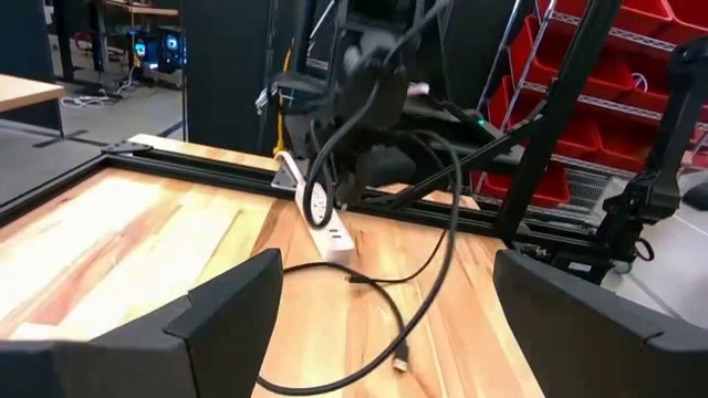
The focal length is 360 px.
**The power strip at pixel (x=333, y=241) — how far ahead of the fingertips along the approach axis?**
Around 35.6 centimetres.

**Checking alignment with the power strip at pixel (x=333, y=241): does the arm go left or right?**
Left.

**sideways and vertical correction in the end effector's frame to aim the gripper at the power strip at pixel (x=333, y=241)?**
Left: 4.4 centimetres; down: 16.7 centimetres.

